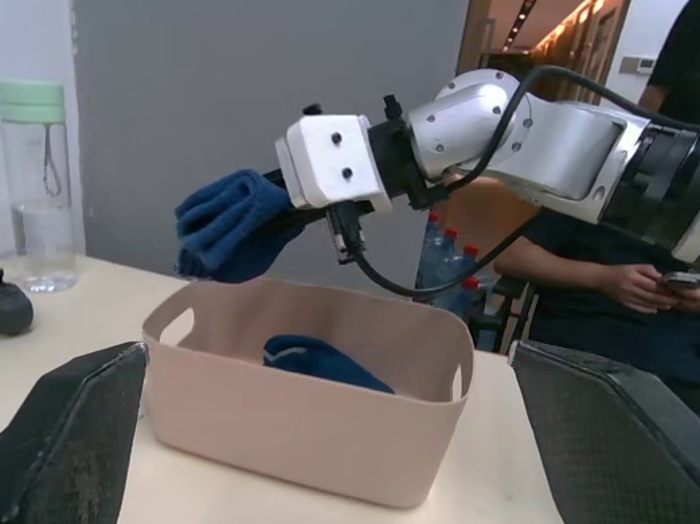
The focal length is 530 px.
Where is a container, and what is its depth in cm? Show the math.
Location: (31, 105)
Endpoints: (29, 81), (45, 290)
Size in the image = √((45 - 29)² + (290 - 81)²) = 210 px
Actual size ≈ 24.5 cm
Depth = focal length · actual size / size in the image = 530 · 24.5 / 210 = 61.8 cm
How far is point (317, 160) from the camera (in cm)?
29.8
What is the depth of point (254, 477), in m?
0.384
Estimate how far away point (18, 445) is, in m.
0.062
